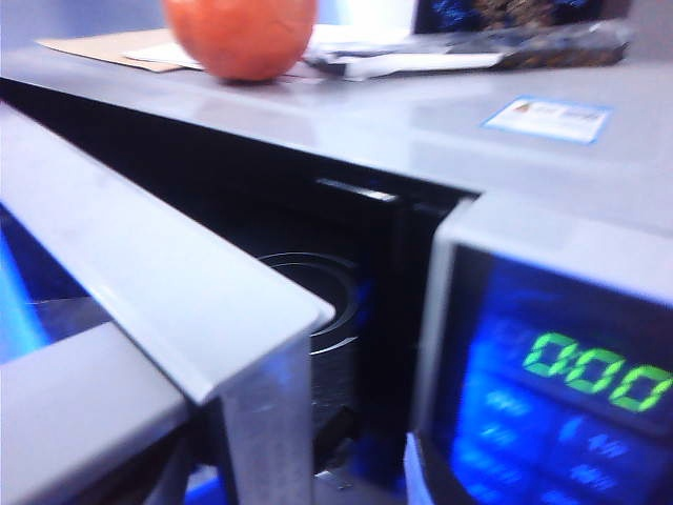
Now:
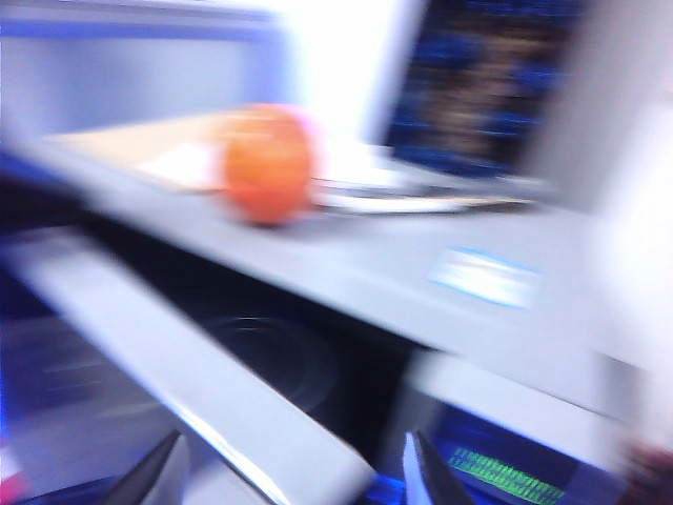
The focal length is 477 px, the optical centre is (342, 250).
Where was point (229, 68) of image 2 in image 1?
out of view
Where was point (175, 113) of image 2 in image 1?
hidden
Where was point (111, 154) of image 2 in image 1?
[96, 48]
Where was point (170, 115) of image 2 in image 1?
hidden
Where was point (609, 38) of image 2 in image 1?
out of view
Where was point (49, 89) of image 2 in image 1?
[59, 17]
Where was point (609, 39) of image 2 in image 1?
out of view
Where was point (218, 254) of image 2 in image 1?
[185, 113]
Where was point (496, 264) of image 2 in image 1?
[560, 107]
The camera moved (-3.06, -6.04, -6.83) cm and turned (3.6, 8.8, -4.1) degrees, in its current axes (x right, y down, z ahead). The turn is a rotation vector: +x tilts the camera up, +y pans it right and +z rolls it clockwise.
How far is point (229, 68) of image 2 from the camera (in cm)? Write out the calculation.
In image 1: out of view, so can't triangulate
Depth ≈ 78.3 cm
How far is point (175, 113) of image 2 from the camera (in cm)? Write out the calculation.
In image 1: hidden, so can't triangulate
Depth ≈ 72.6 cm
